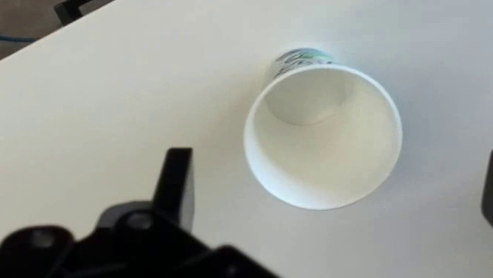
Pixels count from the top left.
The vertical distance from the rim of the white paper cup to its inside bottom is 110 mm.
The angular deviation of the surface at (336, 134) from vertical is 5°.
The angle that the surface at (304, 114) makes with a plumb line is 86°.
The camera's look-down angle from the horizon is 68°.
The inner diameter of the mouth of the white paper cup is 82 mm.
